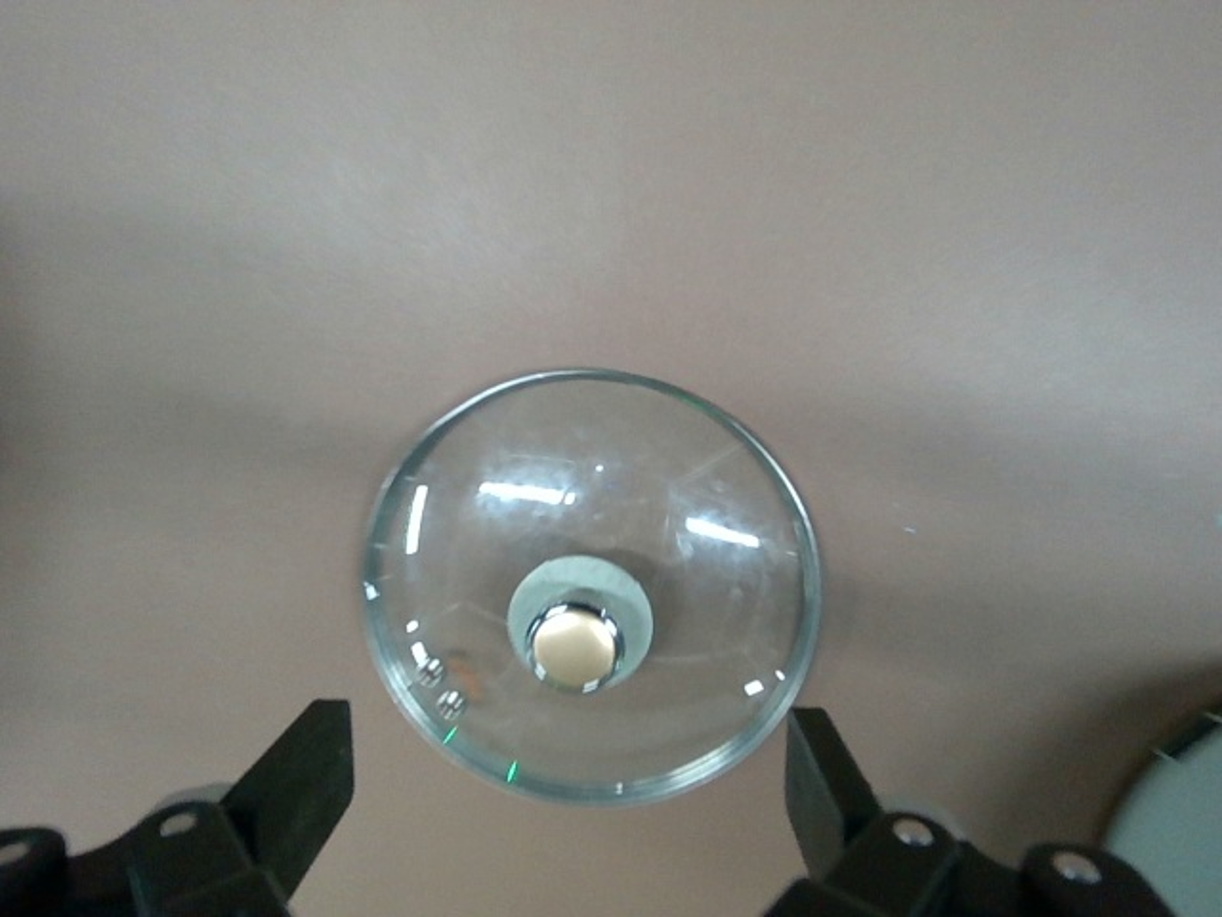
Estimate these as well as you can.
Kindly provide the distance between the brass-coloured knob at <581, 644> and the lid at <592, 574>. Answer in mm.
34 mm
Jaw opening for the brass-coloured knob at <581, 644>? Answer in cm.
3.9 cm
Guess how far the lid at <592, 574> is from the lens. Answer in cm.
35.4 cm
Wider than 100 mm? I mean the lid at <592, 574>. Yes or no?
yes
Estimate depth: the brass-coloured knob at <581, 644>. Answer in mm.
338 mm
